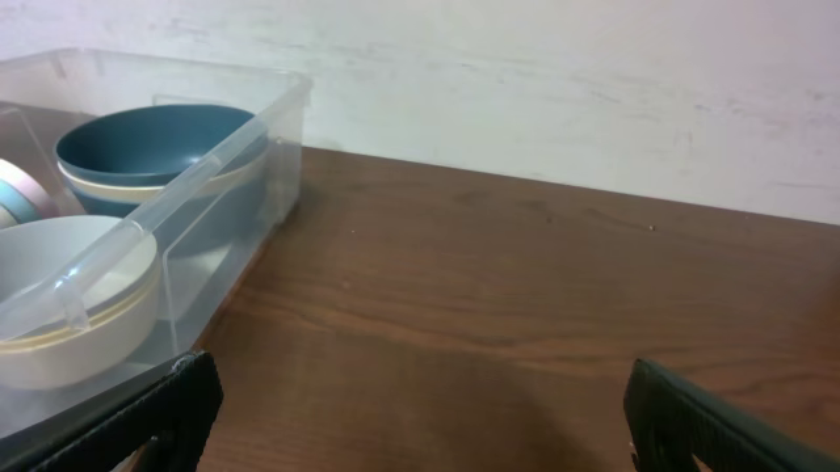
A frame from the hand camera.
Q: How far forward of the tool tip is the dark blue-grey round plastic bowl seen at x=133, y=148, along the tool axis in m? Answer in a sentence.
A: Ignoring sideways offset, the dark blue-grey round plastic bowl seen at x=133, y=148 is ahead of the fingertips along the approach axis by 0.326 m.
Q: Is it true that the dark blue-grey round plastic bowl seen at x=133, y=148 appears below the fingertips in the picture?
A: No.
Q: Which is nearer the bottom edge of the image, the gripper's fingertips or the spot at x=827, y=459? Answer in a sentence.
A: The spot at x=827, y=459 is nearer the bottom of the image than the gripper's fingertips.
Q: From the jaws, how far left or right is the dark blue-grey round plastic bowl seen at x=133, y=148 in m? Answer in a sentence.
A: The arm's lateral step to align the jaws with the dark blue-grey round plastic bowl seen at x=133, y=148 is 0.272 m left.
